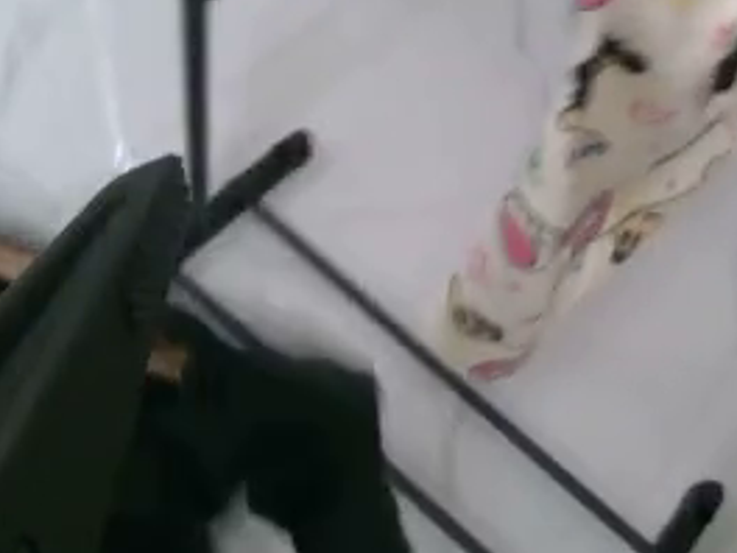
> How far is the spot at (263, 32) from me, looking through this camera? (in centimetres) Digits only.
134
> i need the depth for the spot at (174, 124)
(in centimetres) Digits only.
126
> Roughly how far is the spot at (710, 339) from the spot at (174, 124) in the actual scene? (in centimetres) Digits only.
80
> Between the spot at (263, 32) and the spot at (621, 319), how far is it? (in centimetres) Digits only.
67
> Compute the depth of the spot at (235, 155) in camera coordinates. (in centimetres) Digits only.
126
> If I'm looking through this camera, how far away is the spot at (646, 336)? (in centimetres) Digits only.
123
> What's the camera depth reading for the spot at (621, 319)? (in centimetres) Digits only.
123
